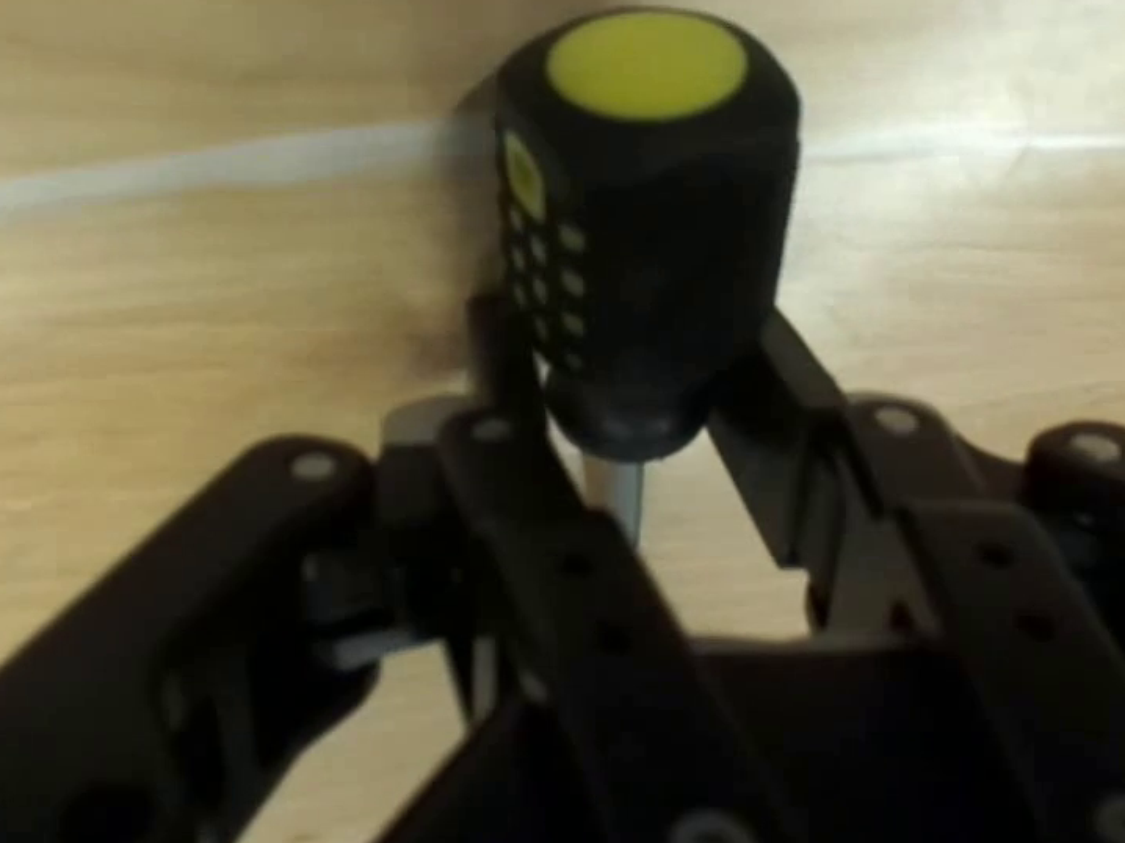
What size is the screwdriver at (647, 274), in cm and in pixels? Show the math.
True size ≈ 5.9 cm
Opposite edges: (647, 8), (647, 461)
Size in the image = 461 − 8 = 453 px
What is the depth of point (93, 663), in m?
0.095
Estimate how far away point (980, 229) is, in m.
0.168
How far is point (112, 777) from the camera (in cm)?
8.4
